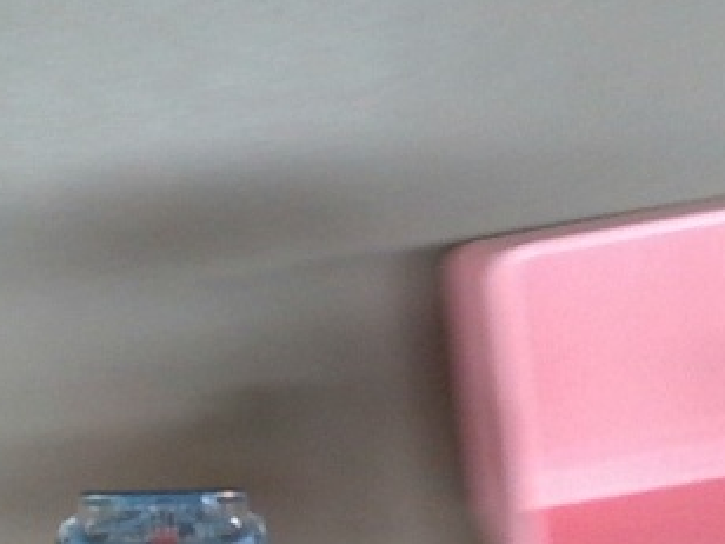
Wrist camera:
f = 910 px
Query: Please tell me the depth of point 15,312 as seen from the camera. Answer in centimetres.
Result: roughly 27.5 cm
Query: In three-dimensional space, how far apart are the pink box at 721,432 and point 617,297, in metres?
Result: roughly 0.060 m
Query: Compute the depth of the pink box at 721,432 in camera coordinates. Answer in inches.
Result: roughly 12.6 in
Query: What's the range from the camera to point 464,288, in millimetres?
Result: roughly 286 mm
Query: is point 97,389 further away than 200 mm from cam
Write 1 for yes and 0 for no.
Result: 1
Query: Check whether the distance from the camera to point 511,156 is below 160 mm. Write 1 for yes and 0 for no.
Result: 0
